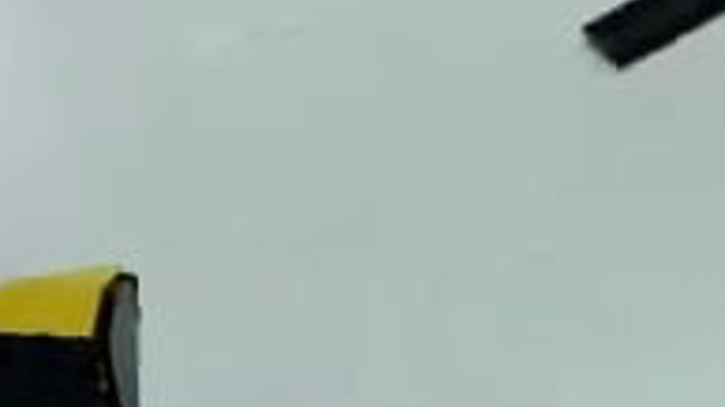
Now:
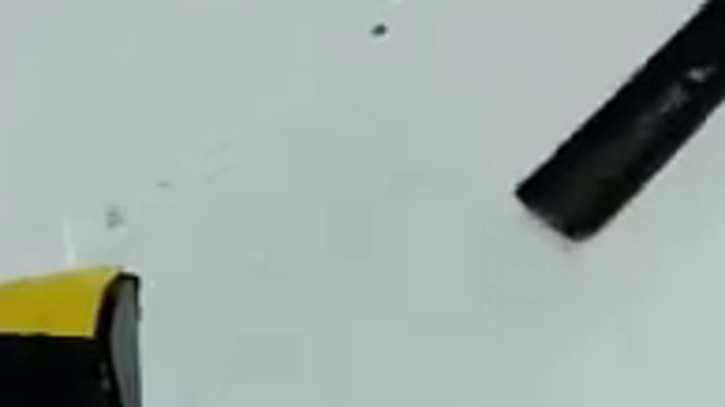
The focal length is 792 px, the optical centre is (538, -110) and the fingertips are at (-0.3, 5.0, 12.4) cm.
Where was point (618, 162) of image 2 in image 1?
[666, 16]
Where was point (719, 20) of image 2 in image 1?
out of view
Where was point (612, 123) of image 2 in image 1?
out of view
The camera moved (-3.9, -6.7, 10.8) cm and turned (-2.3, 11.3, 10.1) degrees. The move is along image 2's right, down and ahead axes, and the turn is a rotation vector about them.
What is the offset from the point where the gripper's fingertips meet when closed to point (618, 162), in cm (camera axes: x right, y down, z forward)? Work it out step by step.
Same point in image 1: (666, 16)
Lens distortion: small
Corrected for the turn = (666, 16) rotated by (2.3, -11.3, -10.1) degrees = (526, -28)
Disparity in y = -28 − 162 = -190 px
Pixels from centre = -28 − (-110) = 82 px
Depth = (focal length × move down − pixels from centre × move ahead) / disparity = (792 × (-6.7) − 82 × 10.8) / (-190) = (-5306.4 − 885.6) / (-190) = -6192 / (-190) = 32.6 cm
Right of the camera ≈ 3.4 cm
Down from the camera ≈ 11.7 cm
From the fingertips = (right, down, depth) − fingertips = (3.4, 11.7, 32.6) − (-0.3, 5.0, 12.4) = (3.7, 6.7, 20.2) cm
Between the fingers? no
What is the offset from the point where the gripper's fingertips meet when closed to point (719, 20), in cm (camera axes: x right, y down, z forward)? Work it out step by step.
Same point in image 1: out of view, so can't triangulate
Estimated depth ≈ 36.6 cm
Right of the camera ≈ 8.6 cm
Down from the camera ≈ 6.2 cm
From the fingertips = (right, down, depth) − fingertips = (8.6, 6.2, 36.6) − (-0.3, 5.0, 12.4) = (8.9, 1.2, 24.2) cm
Between the fingers? no
